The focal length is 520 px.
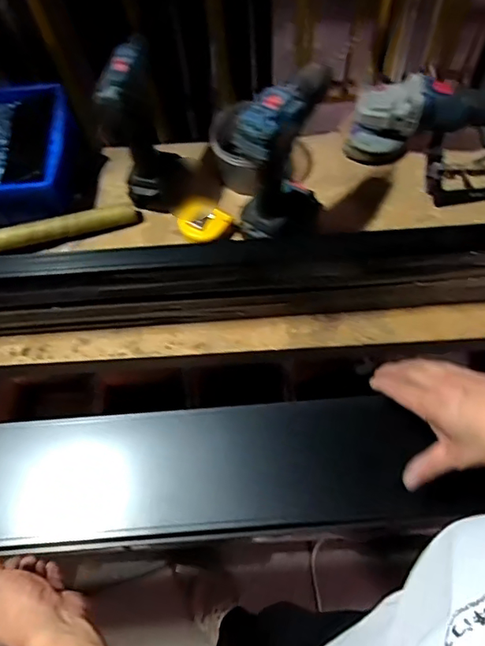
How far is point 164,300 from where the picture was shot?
0.651m

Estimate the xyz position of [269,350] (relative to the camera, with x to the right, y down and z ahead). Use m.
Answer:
(0.038, 0.039, 0.682)

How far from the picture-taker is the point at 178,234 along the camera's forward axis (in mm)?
766

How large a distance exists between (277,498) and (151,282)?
0.284 m

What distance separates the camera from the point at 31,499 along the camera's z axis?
59.4 cm

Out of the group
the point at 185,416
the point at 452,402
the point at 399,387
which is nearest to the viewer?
the point at 452,402

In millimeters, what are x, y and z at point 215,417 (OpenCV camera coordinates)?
(-29, 112, 609)

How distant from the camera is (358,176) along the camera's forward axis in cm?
80.9

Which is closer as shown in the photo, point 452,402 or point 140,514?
point 452,402

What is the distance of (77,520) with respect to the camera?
0.577m

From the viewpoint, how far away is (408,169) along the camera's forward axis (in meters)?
0.807

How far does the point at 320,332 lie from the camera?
27.17 inches

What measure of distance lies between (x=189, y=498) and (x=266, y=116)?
421 mm

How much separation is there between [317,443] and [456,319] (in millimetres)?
264

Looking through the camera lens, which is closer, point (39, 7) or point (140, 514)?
point (140, 514)

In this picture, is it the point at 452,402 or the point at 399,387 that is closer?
the point at 452,402

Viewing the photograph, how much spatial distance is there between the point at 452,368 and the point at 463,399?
60 mm

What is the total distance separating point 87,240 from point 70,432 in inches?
11.32

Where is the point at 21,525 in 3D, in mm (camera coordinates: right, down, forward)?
(-241, 225, 581)

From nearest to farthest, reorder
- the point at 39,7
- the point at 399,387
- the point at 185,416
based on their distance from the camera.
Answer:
the point at 399,387 < the point at 185,416 < the point at 39,7

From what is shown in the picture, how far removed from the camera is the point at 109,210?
2.533 feet

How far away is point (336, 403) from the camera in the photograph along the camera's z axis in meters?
0.604

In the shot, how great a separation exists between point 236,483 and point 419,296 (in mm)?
334
